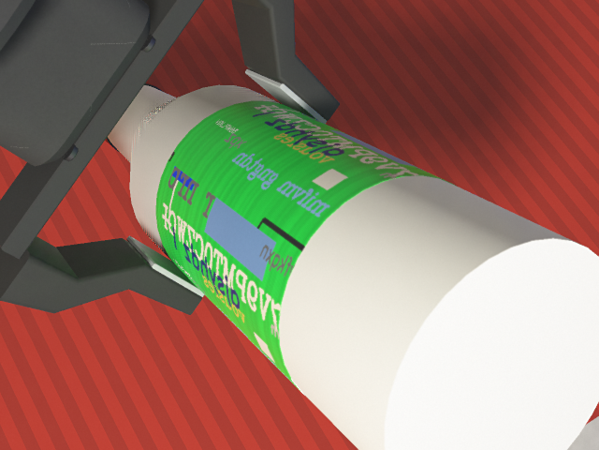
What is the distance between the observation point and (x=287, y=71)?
236 millimetres

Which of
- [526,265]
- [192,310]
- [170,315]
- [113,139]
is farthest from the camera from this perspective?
[170,315]

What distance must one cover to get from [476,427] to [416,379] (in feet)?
0.07

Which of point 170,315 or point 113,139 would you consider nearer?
point 113,139

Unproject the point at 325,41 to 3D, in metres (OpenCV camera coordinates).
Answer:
(0.014, -0.097, 0.445)

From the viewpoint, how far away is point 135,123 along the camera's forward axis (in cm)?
29.9

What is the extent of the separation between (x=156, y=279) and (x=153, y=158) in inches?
1.42

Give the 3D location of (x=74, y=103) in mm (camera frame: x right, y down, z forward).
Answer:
(-56, -30, 208)

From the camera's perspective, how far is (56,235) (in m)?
0.40

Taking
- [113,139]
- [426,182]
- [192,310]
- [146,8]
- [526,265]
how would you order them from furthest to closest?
[113,139] > [192,310] > [146,8] > [426,182] > [526,265]

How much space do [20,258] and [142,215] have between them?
0.05 m

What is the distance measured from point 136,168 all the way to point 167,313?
141 mm

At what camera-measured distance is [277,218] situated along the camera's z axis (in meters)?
0.19

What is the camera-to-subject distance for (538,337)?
0.537 feet

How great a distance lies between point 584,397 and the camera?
17.8 cm

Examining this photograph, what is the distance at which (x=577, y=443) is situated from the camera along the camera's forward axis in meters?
1.26

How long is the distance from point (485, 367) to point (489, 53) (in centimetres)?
31.2

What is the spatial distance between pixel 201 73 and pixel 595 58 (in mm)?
206

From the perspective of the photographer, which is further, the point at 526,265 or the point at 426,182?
the point at 426,182

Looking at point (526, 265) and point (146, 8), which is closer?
point (526, 265)

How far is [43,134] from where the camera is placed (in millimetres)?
207

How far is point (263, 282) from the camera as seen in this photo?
7.38 inches

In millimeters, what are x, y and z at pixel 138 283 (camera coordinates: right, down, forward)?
(-45, 16, 235)
